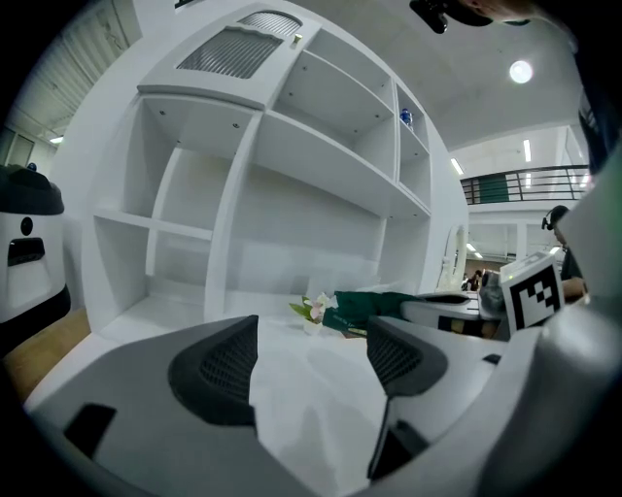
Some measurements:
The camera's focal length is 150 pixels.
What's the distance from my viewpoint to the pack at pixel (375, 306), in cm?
20.4 centimeters
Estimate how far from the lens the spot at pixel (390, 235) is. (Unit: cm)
70.5 centimeters
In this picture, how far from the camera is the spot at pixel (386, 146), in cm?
42.5 centimeters
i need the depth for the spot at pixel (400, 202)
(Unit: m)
0.490 meters
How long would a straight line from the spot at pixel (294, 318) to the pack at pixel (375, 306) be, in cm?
37.7 centimeters
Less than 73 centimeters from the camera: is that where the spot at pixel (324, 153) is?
yes
